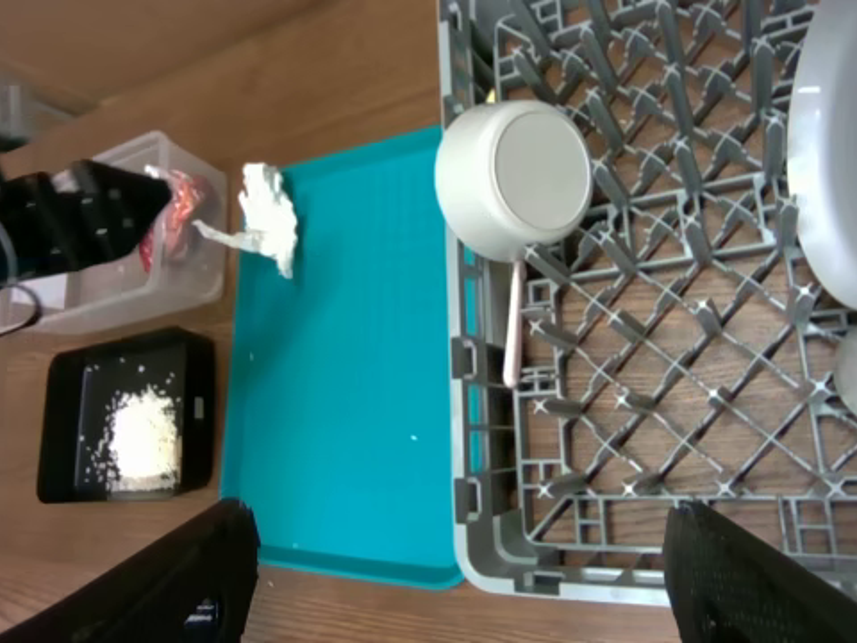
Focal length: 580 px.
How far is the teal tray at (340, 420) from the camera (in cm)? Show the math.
Physical span ≈ 41.6 cm
Edges: (323, 157), (343, 575)
Span in the image = √((343 − 323)² + (575 − 157)²) = 418 px
Distance from the camera = focal length × physical span / span in the image = 580 × 41.6 / 418 = 57.7 cm
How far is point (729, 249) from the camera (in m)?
0.409
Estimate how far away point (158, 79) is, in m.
0.829
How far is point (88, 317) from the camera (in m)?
0.677
